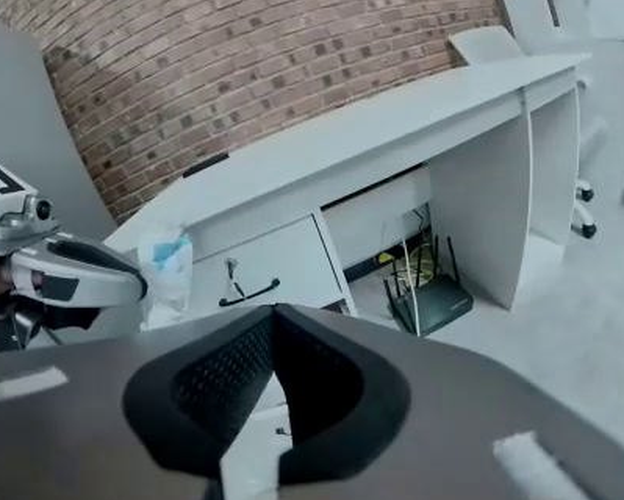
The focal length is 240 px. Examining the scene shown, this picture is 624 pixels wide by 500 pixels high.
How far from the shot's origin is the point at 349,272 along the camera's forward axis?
1.102m

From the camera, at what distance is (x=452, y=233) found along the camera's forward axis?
0.858 meters

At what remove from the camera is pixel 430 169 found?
2.669ft

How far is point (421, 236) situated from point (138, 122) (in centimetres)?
129.2

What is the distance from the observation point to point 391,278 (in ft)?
3.441

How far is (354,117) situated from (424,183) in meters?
0.515

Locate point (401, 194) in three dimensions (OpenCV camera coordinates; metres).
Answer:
(0.342, -0.199, 0.864)

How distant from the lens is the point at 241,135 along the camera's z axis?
0.742m

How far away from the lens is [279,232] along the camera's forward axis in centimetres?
36.4

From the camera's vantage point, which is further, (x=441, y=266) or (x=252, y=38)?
(x=441, y=266)

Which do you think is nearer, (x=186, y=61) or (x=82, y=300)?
(x=82, y=300)

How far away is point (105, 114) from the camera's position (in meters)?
0.562

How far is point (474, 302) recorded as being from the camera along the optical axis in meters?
0.814

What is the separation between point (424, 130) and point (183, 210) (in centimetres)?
40.8

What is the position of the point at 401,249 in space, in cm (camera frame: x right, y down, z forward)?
(41.7, 0.5, 110.6)

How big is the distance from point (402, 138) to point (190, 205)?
354mm

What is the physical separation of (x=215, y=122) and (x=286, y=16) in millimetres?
473

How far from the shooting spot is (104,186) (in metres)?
0.690

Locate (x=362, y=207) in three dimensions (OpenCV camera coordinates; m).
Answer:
(0.185, -0.152, 0.852)

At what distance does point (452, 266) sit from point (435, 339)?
0.284 meters

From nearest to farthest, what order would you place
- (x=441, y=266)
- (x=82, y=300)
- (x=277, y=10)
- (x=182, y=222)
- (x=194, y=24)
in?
(x=82, y=300), (x=182, y=222), (x=194, y=24), (x=277, y=10), (x=441, y=266)

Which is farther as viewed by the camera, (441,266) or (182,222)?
(441,266)

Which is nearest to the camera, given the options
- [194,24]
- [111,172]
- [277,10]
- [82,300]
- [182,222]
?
[82,300]
